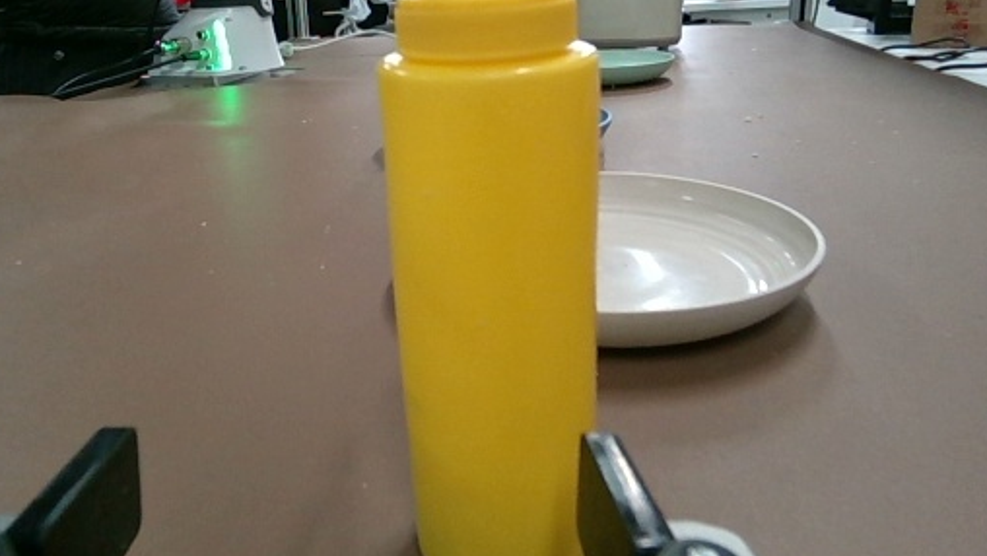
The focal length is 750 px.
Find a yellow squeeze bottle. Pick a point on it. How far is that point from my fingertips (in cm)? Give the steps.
Where the fingertips would meet: pixel (365, 448), depth: about 16.4 cm
Yellow squeeze bottle: pixel (490, 84), depth: about 14.4 cm
Ahead = object depth - fingertip depth = 14.4 - 16.4 = -2.0 cm
Right of the fingertips: about 2.5 cm
Down from the fingertips: about -7.7 cm
Straight-line distance = sqrt(ahead^2 + right^2 + down^2) = sqrt((-2.0)^2 + 2.5^2 + (-7.7)^2) = 8.3 cm
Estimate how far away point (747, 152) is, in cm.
59.6
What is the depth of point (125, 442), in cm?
14.3
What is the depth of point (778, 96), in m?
0.814
